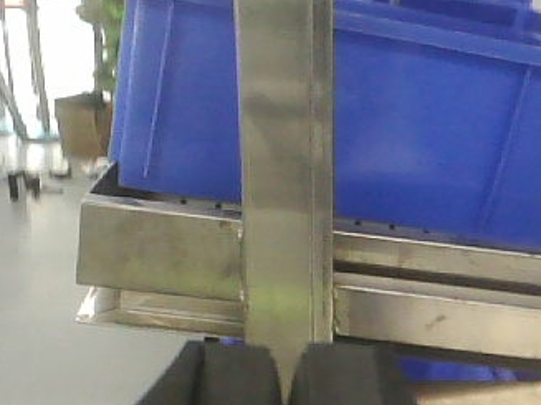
farther from camera: the point at (154, 2) than the point at (301, 5)? Return a boolean. Answer: true
Distance of the point at (73, 377) relative to the point at (536, 63)? Answer: about 1813 millimetres
So how far away from us is the point at (475, 225) in this picture? Answer: about 700 millimetres
depth check: the point at (73, 377) beyond the point at (181, 400)? Return a boolean. Answer: true
Give me the depth of the point at (536, 63). Answer: about 662 millimetres
depth of the point at (472, 133) Answer: about 676 millimetres
